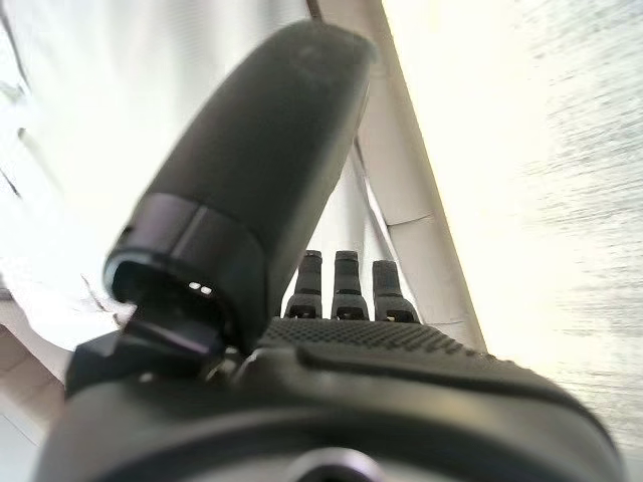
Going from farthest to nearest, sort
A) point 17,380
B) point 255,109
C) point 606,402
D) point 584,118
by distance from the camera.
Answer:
point 17,380, point 606,402, point 584,118, point 255,109

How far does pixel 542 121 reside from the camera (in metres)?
0.53

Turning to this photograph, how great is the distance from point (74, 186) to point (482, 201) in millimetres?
844

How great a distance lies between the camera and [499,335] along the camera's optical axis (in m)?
0.81

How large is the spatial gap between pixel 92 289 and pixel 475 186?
1009 mm

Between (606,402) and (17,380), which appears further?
(17,380)

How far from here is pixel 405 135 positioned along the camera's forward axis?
527 millimetres

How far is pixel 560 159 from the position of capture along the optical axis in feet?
1.77

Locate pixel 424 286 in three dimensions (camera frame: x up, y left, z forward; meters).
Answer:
(-0.101, -0.271, 0.648)

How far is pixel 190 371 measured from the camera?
0.170 ft

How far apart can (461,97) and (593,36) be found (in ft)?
0.62

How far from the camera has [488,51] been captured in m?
0.52

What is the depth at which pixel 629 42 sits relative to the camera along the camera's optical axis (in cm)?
41.8

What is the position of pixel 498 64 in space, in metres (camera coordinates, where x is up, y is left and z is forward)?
(0.297, -0.343, 0.518)

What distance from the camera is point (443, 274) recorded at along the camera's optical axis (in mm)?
628

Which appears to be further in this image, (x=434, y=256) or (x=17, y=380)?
(x=17, y=380)

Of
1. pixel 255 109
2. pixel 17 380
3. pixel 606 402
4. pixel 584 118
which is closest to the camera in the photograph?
pixel 255 109

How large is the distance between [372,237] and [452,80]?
32.9 centimetres

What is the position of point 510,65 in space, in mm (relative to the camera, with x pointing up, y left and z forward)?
(291, -358, 509)

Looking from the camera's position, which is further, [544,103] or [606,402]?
[606,402]

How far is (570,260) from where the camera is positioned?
0.62 m

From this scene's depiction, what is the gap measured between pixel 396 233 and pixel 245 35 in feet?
1.38

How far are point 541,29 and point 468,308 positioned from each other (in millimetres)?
515
